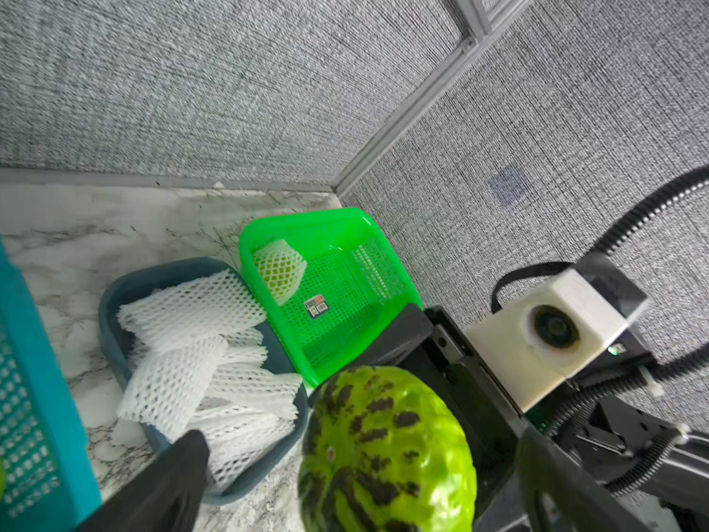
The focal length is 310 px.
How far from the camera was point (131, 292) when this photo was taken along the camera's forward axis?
33.9cm

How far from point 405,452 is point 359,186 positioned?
32.19 inches

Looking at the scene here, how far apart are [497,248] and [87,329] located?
28.46 inches

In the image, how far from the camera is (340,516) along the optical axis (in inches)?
3.79

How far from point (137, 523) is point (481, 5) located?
2.406 feet

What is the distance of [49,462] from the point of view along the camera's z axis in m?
0.216

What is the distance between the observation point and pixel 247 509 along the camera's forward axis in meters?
0.356

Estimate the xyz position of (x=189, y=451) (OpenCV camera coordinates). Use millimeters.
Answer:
(-45, 47, 85)

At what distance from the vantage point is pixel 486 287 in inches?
29.09

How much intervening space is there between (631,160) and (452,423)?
0.707m

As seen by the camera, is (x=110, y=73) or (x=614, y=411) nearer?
(x=614, y=411)

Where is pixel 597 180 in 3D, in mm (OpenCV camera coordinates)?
(467, -154, 601)

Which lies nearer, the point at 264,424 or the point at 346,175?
the point at 264,424

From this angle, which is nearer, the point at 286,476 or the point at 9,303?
the point at 9,303

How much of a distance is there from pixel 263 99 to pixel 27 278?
374 mm

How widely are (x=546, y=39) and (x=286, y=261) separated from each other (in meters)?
0.640

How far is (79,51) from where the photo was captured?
1.056 ft

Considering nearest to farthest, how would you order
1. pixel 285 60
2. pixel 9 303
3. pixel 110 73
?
pixel 9 303 < pixel 110 73 < pixel 285 60

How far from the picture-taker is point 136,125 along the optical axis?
42.4 centimetres

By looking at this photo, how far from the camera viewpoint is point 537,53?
620 millimetres

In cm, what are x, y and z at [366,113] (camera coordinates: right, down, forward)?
(2.9, -32.2, 70.9)

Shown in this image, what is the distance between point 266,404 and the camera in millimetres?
351

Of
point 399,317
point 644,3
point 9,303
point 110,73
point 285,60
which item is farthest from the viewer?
point 644,3
